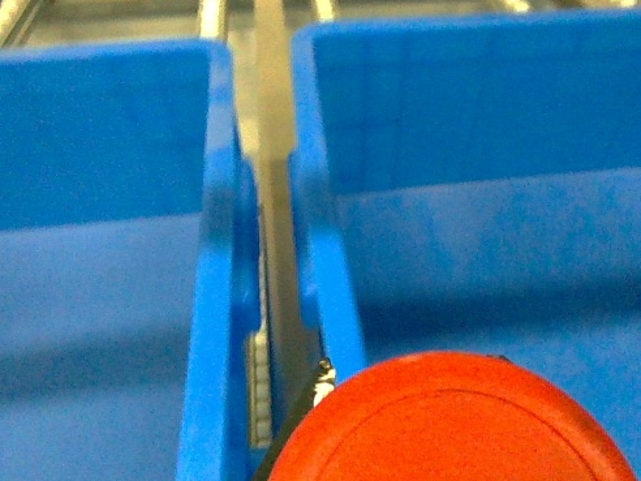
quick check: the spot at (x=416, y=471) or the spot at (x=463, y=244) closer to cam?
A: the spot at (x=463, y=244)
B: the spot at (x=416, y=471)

B

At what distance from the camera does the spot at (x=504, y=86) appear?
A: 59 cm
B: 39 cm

B

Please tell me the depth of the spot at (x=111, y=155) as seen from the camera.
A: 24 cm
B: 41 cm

B

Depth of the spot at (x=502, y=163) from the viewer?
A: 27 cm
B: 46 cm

B

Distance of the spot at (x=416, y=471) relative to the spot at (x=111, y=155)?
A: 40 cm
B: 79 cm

A

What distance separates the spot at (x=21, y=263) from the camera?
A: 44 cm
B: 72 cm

A

